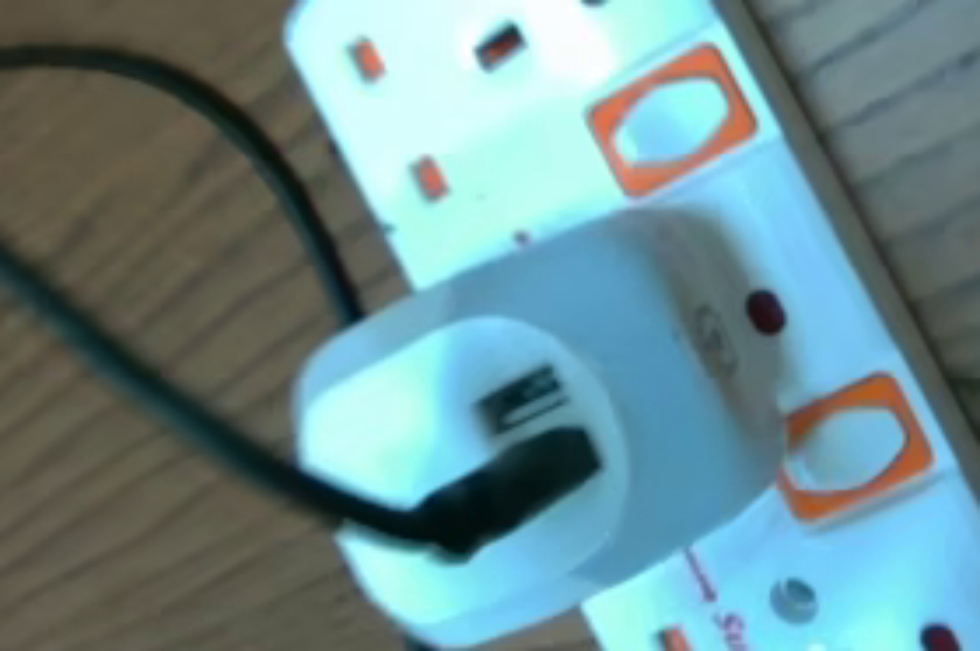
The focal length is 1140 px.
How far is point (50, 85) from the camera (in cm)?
25.8
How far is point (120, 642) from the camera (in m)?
0.29
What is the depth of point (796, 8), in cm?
17.8
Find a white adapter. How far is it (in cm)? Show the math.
Position in the image: (579, 334)
Edge pixels: (472, 270), (620, 579)
Span in pixels = sqrt((620 - 472)**2 + (579 - 270)**2) = 343 px
Real span ~ 4.5 cm
Distance from the camera = focal length * real span / span in pixels = 1140 * 4.5 / 343 = 15.0 cm
